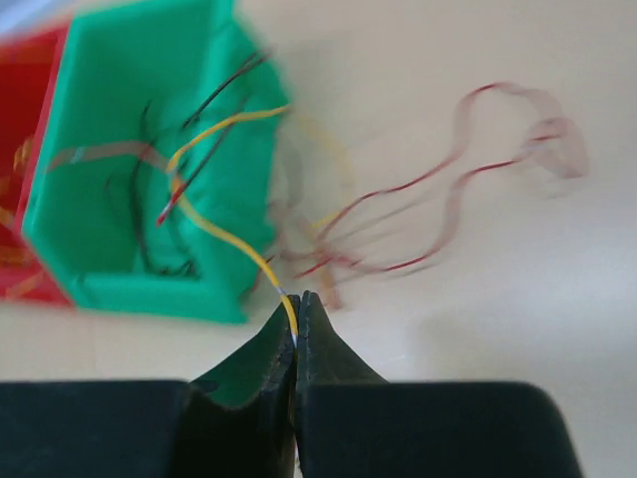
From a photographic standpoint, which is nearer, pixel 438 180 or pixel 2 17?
pixel 438 180

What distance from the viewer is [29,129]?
0.333 meters

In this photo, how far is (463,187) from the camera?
233mm

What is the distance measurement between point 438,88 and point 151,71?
0.611ft

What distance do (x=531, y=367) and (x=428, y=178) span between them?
0.108 meters

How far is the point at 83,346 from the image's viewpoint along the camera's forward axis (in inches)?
11.80

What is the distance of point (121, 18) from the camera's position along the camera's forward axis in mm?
259

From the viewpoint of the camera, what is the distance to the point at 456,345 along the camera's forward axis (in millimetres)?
215

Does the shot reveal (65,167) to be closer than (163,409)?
No

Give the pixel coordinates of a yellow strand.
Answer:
[221, 235]

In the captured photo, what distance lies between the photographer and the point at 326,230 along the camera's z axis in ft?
0.836

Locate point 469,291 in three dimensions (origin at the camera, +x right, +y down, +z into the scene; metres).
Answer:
(0.076, 0.026, 0.219)

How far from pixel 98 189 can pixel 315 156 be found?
137 millimetres

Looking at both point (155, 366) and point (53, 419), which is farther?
point (155, 366)

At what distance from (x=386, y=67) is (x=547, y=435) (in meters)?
0.264

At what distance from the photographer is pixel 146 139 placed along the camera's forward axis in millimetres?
306

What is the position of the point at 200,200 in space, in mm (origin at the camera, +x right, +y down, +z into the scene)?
(-54, -17, 201)

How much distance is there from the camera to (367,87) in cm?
26.8
